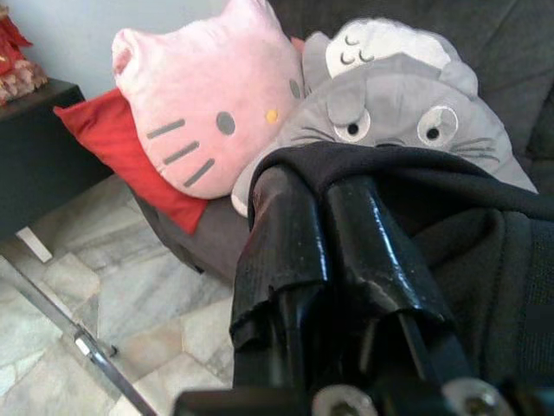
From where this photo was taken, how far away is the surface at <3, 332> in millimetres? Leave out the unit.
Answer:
1121
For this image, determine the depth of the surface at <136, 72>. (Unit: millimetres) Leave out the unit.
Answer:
611
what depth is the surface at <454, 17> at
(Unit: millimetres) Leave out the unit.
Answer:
727
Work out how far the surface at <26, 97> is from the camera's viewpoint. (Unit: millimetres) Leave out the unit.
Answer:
1128
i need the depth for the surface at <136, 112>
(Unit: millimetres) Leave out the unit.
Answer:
621
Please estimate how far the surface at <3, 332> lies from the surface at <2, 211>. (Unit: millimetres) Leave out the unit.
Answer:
388
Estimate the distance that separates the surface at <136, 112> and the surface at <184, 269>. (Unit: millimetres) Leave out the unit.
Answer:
697
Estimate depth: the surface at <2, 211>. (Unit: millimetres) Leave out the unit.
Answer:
1085
